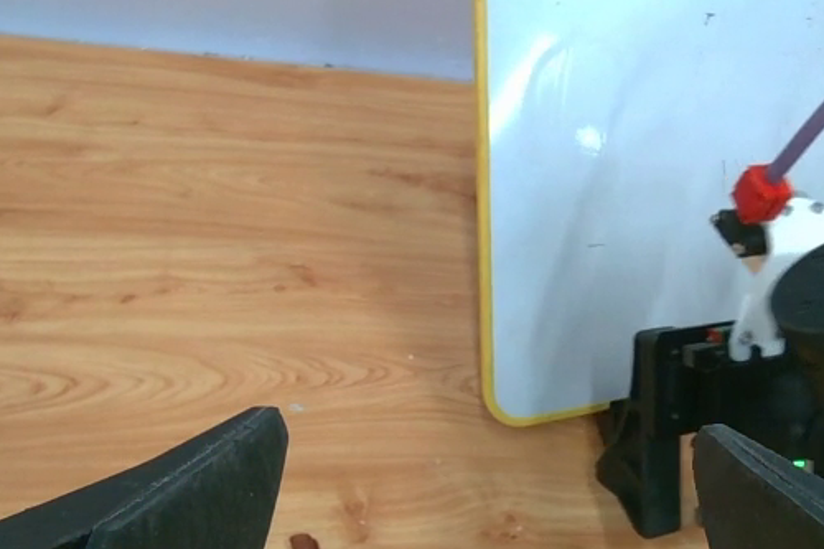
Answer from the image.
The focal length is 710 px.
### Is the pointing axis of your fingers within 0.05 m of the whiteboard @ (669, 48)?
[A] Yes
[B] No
B

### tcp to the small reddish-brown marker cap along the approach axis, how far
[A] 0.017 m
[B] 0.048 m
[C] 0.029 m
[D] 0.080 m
D

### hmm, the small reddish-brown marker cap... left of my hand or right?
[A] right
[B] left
B

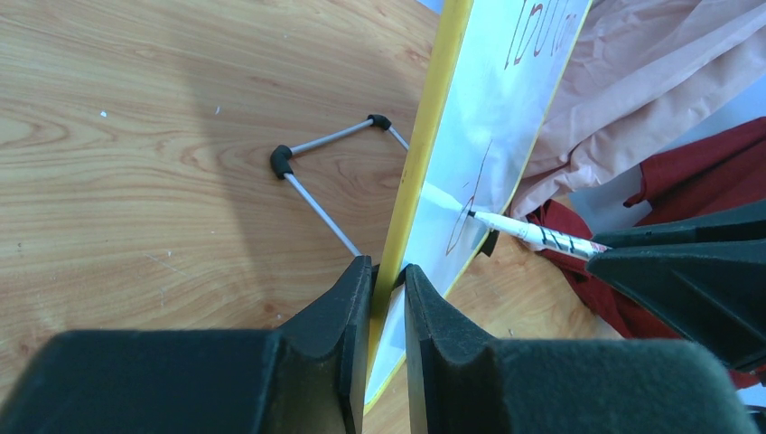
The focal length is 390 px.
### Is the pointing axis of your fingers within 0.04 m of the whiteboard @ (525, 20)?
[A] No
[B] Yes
A

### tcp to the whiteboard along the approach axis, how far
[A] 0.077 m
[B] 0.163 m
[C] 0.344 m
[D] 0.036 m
A

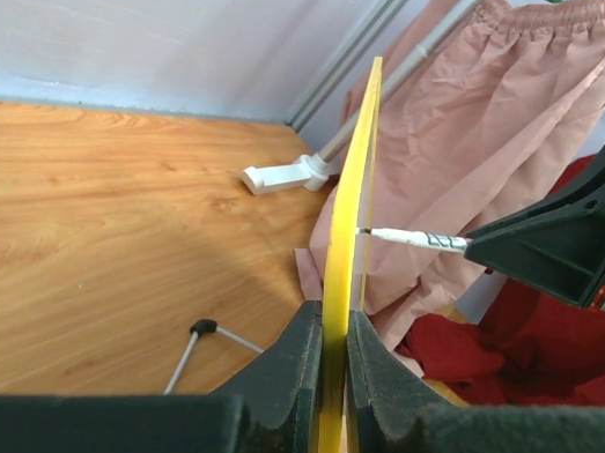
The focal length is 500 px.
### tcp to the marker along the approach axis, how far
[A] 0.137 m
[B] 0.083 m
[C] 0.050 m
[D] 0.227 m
A

